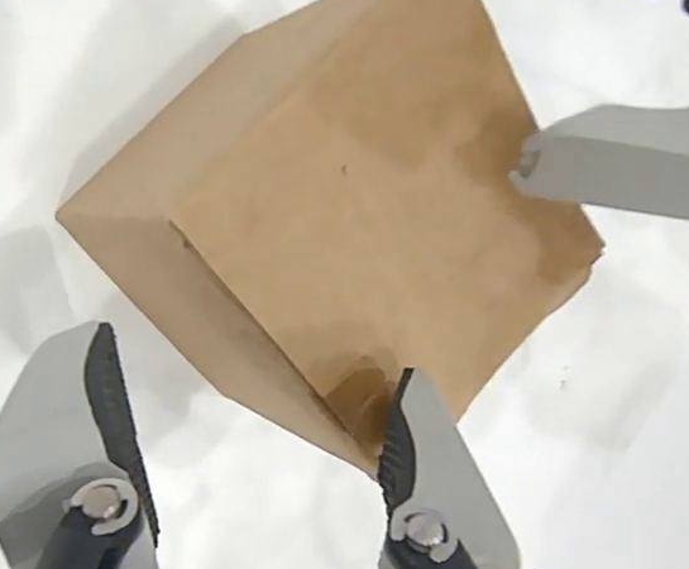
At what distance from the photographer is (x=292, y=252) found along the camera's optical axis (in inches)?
4.37

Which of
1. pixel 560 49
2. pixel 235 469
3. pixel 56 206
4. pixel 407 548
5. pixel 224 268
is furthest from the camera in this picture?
pixel 560 49

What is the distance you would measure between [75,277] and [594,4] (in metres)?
0.26

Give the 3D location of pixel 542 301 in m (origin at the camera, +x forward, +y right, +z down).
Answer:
(0.146, 0.045, 0.004)

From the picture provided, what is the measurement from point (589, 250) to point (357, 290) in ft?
0.22

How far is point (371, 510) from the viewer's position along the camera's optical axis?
0.821 feet

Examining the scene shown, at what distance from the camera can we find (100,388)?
96 millimetres

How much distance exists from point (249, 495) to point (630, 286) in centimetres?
24.8

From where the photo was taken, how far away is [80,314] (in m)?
0.17

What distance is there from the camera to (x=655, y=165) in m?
0.13

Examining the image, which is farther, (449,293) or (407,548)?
(449,293)

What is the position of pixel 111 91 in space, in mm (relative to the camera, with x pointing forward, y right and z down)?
(168, -63, -53)

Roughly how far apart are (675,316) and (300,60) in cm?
34.7

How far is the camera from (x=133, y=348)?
17.8 centimetres

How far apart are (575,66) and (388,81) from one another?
20.6cm

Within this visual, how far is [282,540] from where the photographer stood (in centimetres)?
22.2

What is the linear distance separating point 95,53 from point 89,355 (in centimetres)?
10.0

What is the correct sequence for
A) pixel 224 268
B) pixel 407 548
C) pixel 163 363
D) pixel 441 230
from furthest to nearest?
pixel 163 363 > pixel 441 230 > pixel 224 268 > pixel 407 548

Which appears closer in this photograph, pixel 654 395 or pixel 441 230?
pixel 441 230

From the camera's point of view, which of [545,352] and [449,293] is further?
[545,352]

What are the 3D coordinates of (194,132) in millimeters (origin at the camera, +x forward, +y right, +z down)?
(130, -31, -32)

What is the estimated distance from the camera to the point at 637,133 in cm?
12.7

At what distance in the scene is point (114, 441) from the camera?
8.9cm
